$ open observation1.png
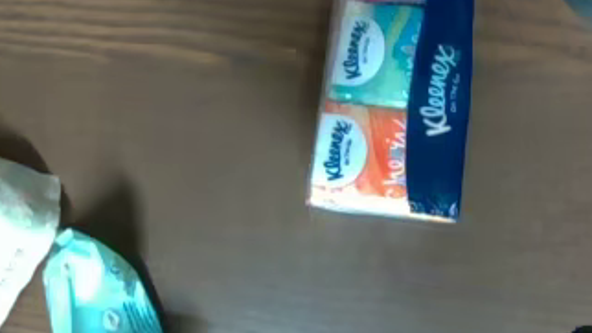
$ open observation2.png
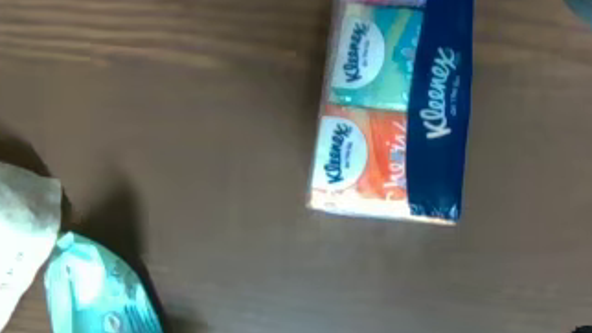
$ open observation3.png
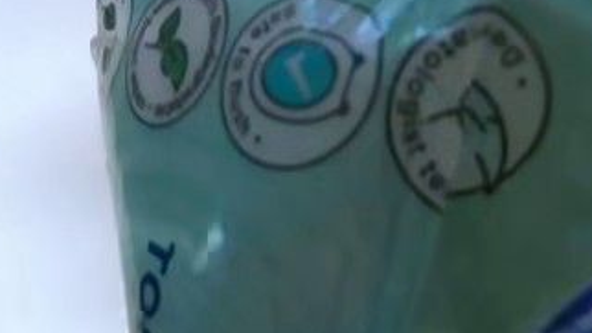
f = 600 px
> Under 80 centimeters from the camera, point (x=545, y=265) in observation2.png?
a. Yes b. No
a
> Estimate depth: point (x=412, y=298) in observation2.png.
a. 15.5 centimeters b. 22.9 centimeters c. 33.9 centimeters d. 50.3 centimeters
c
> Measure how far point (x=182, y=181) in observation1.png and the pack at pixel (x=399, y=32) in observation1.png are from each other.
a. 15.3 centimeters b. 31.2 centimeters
a
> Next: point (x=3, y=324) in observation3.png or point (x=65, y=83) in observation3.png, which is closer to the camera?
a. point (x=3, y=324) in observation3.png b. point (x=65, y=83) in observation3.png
b
